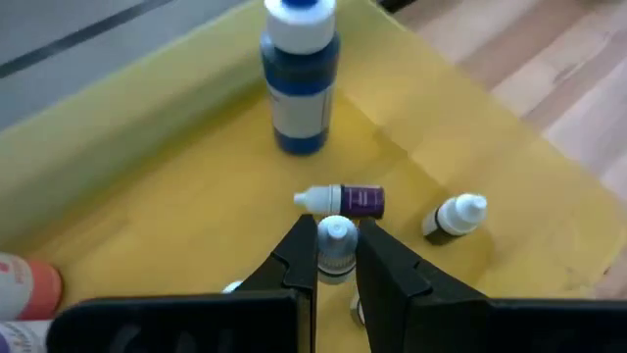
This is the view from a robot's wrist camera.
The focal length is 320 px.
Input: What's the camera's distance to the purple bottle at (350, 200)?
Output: Its depth is about 16.7 cm.
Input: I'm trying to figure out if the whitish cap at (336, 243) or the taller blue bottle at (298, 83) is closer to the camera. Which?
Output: The whitish cap is nearer.
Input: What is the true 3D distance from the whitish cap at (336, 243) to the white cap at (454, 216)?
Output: ~7.9 cm
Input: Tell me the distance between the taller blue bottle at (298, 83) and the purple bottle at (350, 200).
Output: It's about 6.5 cm.
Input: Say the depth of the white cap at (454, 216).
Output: About 14.7 cm from the camera.
